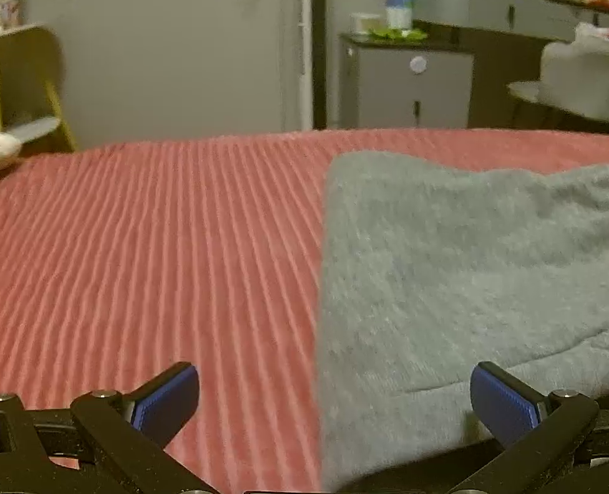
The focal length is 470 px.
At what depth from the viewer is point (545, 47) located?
1.250m

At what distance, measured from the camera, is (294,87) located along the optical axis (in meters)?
1.741

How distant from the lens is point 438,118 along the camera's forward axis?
1.481 metres

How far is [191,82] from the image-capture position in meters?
1.833

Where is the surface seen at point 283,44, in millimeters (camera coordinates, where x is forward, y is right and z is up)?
(1748, -92, 819)

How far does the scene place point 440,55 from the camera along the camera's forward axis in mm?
1387

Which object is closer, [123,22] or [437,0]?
[437,0]

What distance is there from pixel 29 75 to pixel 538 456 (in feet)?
7.612

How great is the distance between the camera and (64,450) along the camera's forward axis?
8.6 cm

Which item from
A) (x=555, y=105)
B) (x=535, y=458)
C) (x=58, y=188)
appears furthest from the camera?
(x=555, y=105)

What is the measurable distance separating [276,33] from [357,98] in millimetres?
548

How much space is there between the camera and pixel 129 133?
1926 mm

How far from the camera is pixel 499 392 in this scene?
11.0 cm

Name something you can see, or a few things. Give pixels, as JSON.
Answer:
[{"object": "folded grey fleece pants", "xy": [506, 271]}, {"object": "ribbed red bed cover", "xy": [131, 266]}]

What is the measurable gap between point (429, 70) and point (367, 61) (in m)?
0.206

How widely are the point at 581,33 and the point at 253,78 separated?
4.180 feet

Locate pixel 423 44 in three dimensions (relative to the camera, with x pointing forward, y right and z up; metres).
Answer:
(1.385, 0.385, 0.670)

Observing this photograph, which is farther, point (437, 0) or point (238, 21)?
point (238, 21)
